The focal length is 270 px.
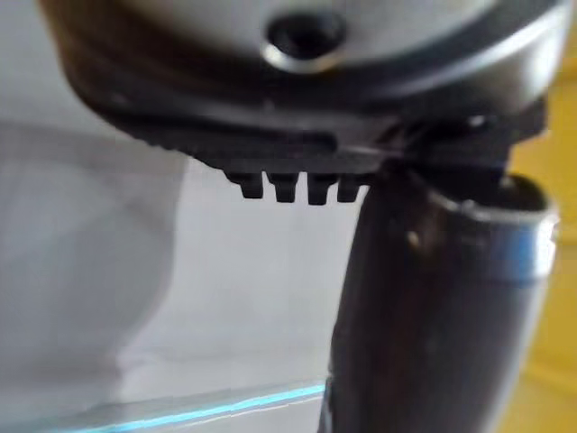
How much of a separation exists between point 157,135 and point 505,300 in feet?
0.241

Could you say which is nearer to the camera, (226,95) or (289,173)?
(226,95)

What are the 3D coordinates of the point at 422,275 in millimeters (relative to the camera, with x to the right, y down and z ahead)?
(21, 8, 47)

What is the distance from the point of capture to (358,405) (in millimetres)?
62

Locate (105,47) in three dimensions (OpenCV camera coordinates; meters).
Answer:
(-0.033, -0.031, 0.045)

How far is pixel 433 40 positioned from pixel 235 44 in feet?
0.107

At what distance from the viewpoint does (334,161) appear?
7.0 centimetres

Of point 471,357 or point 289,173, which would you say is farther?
point 289,173

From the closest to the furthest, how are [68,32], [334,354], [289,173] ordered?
1. [68,32]
2. [334,354]
3. [289,173]

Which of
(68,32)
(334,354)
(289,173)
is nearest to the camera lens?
(68,32)

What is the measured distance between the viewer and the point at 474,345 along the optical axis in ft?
0.156

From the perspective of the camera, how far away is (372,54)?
0.154 feet

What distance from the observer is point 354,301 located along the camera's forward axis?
60 millimetres

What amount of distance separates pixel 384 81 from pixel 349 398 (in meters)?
0.067

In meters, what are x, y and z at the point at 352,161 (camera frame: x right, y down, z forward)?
(0.013, -0.018, 0.068)

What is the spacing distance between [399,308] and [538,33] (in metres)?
0.053

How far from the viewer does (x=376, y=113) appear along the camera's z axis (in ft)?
0.160

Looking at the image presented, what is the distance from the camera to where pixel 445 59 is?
1.76 inches

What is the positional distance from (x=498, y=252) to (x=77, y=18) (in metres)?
0.082

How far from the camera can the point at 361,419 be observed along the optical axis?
0.065 metres

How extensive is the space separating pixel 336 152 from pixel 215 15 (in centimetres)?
3.3

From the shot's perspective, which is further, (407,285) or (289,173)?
(289,173)

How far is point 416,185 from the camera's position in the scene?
0.050 meters
